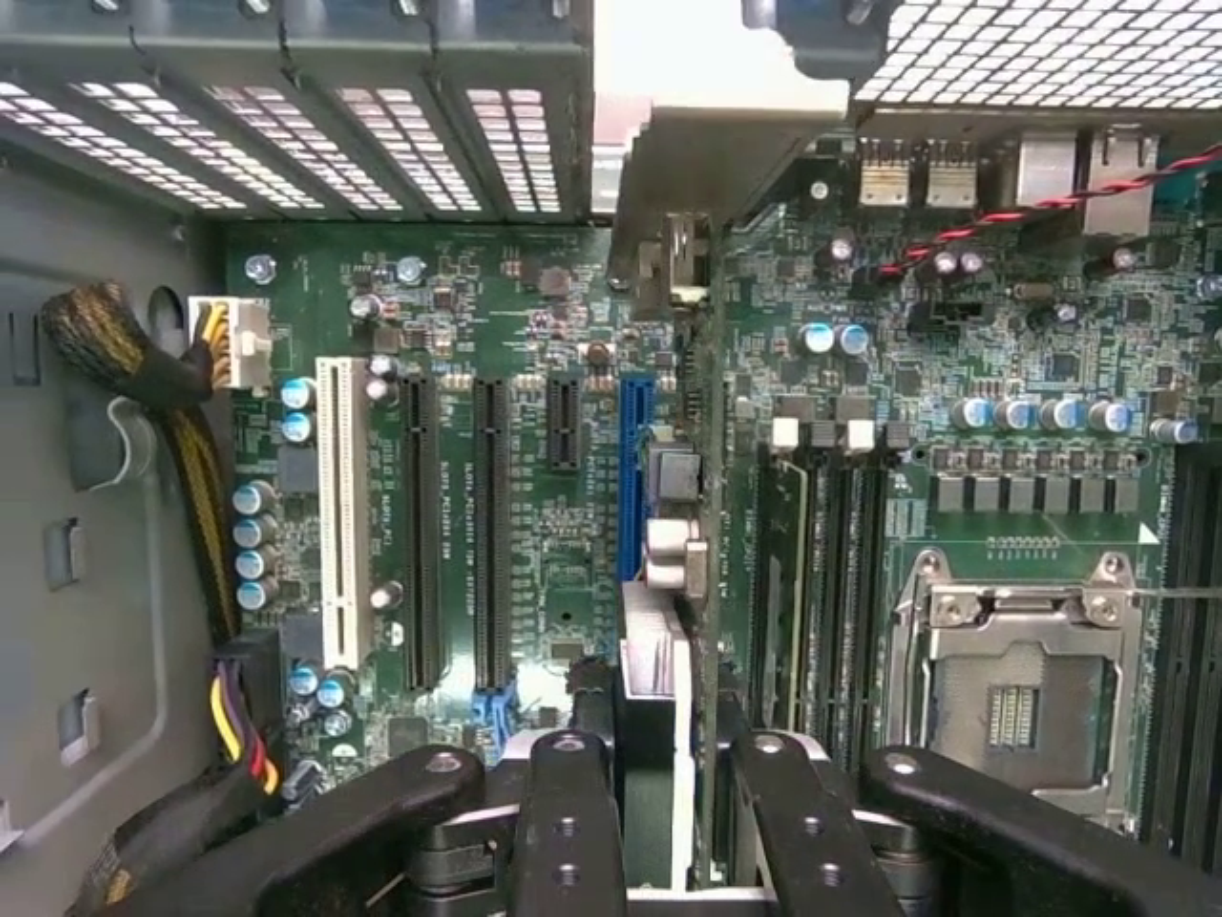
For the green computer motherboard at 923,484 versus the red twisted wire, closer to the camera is the red twisted wire.
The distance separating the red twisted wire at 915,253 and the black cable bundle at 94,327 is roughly 0.183m.
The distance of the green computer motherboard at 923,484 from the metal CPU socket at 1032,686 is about 0.070m.
